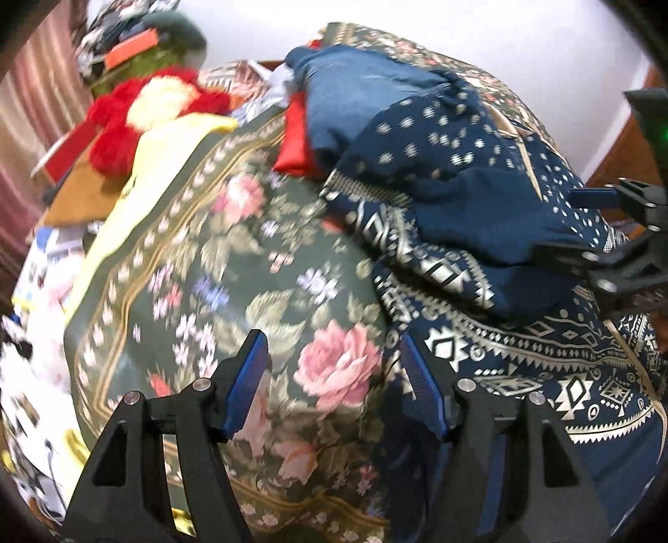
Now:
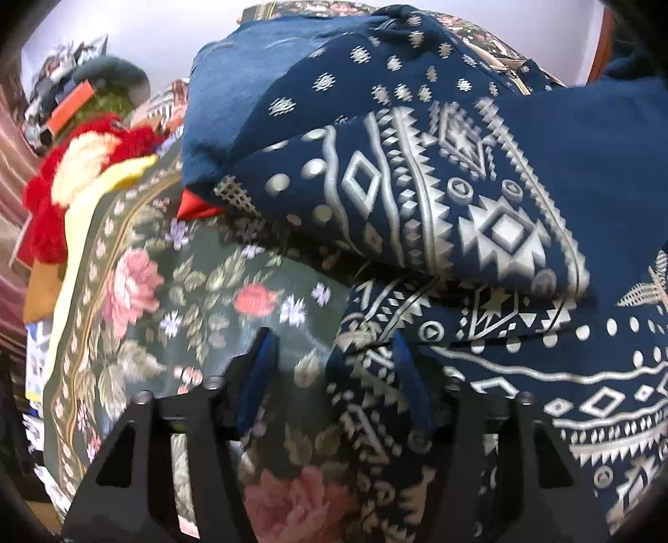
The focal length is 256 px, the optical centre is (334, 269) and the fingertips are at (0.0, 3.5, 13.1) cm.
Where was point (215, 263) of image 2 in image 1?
[306, 202]
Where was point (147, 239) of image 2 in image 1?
[257, 172]
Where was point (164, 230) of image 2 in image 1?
[266, 172]
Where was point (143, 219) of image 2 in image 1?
[253, 159]
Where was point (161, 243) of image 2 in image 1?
[266, 178]
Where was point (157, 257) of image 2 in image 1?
[264, 185]
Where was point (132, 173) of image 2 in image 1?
[226, 125]
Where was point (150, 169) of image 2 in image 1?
[242, 128]
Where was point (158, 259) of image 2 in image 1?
[264, 186]
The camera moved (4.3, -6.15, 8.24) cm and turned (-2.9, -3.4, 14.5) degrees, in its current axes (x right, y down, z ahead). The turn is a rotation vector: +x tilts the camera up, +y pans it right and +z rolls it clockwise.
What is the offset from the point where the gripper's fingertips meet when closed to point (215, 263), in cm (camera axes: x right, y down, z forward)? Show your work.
In image 1: (306, 202)
Lens distortion: too large to triangulate
Depth ≈ 14.2 cm
Right of the camera ≈ -7.1 cm
Down from the camera ≈ -0.3 cm
From the fingertips = (right, down, depth) − fingertips = (-7.1, -0.3, 14.2) − (0.0, 3.5, 13.1) = (-7.1, -3.8, 1.1) cm
If I closed now, would that point be between the fingertips? no
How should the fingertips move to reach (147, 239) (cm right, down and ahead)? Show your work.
In image 1: (257, 172)
Lens distortion: too large to triangulate
Depth ≈ 13.7 cm
Right of the camera ≈ -12.5 cm
Down from the camera ≈ -2.0 cm
From the fingertips = (right, down, depth) − fingertips = (-12.5, -2.0, 13.7) − (0.0, 3.5, 13.1) = (-12.5, -5.5, 0.6) cm
If I closed now, would that point be between the fingertips? no
